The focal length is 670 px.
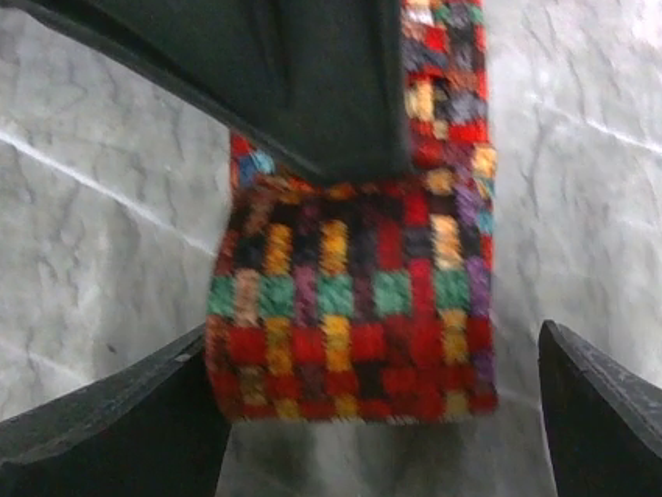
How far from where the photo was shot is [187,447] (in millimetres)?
118

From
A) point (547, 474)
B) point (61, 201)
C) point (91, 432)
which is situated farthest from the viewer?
point (61, 201)

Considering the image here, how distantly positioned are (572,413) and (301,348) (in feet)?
0.158

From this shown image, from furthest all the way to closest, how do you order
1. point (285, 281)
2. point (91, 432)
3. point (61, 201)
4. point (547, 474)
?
point (61, 201)
point (547, 474)
point (285, 281)
point (91, 432)

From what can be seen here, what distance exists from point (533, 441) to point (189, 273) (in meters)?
0.089

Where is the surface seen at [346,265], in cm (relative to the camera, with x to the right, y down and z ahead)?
(0.3, 0.3, 10.6)

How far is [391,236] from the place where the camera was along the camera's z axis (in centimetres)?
10.7

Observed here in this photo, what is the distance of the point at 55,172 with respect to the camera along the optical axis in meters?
0.173

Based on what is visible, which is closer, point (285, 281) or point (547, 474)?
point (285, 281)

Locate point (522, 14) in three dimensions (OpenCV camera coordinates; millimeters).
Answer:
(54, -65, 183)

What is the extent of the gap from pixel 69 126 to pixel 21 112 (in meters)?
0.013

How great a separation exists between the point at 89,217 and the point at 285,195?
2.67 inches

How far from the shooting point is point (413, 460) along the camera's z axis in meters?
0.148

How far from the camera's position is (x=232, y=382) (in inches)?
4.25

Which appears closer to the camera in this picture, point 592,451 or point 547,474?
point 592,451

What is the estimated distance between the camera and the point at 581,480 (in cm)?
10.4

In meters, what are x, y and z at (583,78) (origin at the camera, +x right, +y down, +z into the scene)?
(0.069, -0.046, 0.177)

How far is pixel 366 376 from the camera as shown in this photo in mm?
103

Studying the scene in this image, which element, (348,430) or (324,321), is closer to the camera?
(324,321)

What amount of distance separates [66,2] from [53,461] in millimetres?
66

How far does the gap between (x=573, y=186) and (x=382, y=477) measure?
3.40 inches

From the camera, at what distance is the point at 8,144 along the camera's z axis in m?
0.175

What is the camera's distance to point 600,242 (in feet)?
0.533
